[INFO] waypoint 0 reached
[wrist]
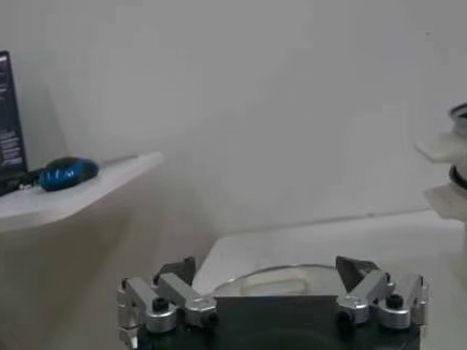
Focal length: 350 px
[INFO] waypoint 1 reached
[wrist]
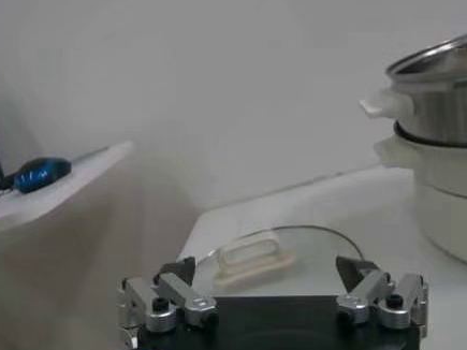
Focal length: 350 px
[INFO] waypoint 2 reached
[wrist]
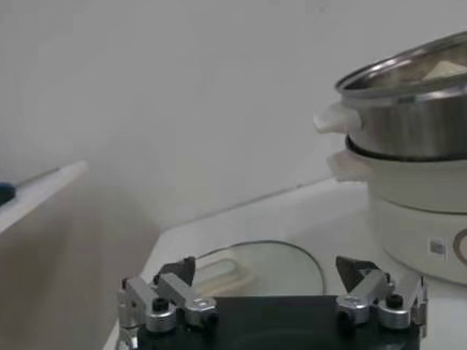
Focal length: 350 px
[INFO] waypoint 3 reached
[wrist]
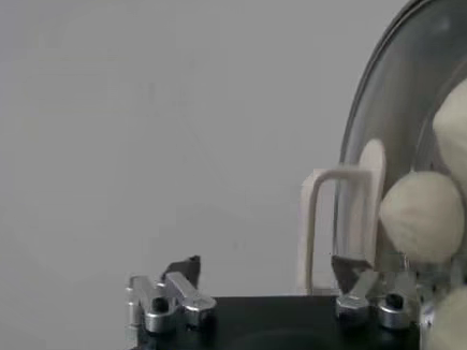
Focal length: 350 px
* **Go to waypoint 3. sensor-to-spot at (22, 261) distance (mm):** 551
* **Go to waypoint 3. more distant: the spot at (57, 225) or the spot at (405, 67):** spot at (57, 225)
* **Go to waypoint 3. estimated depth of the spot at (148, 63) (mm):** 531
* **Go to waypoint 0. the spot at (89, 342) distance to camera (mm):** 939
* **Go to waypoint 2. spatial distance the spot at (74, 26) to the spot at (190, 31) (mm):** 222
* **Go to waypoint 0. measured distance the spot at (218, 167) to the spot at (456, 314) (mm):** 494
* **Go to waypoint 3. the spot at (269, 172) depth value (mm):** 535
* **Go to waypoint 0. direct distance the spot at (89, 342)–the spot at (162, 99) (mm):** 674
